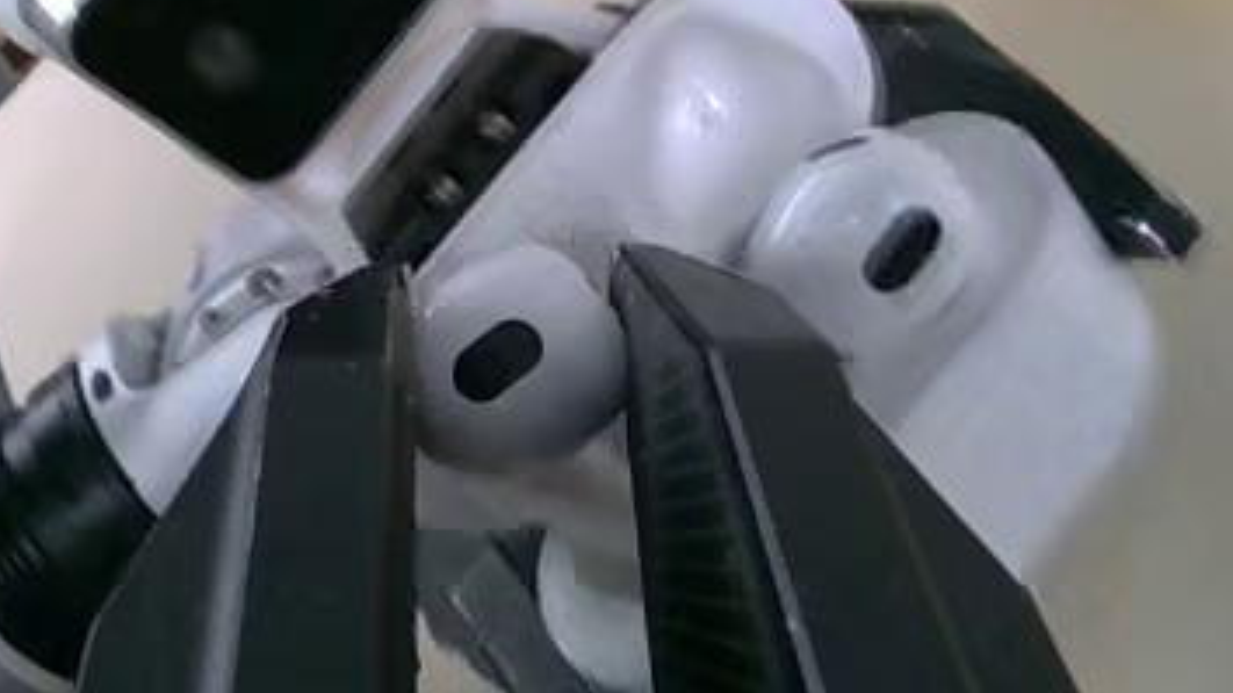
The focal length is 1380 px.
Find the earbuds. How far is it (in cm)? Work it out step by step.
Pixel: (520, 349)
Edge pixels: (513, 249), (525, 461)
Size in pixels = √((525 - 513)² + (461 - 249)²) = 212 px
Actual size ≈ 1.6 cm
Depth = focal length × actual size / size in pixels = 1380 × 1.6 / 212 = 10.4 cm
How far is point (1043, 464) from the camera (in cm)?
12.7
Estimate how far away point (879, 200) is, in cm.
12.0
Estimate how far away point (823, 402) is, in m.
0.075
